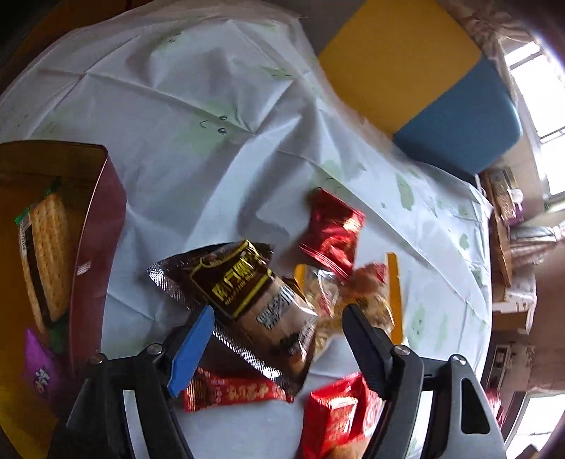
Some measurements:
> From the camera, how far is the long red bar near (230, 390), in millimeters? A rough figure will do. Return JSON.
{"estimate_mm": 113}
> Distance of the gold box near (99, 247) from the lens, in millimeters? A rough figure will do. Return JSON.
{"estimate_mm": 92}
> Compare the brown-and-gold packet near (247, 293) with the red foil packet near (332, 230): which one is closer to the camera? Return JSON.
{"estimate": "brown-and-gold packet"}
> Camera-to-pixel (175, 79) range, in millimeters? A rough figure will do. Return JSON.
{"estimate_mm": 154}
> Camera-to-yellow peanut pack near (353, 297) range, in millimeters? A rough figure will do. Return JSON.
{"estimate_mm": 152}
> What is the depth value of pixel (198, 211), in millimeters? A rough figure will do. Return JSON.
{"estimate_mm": 142}
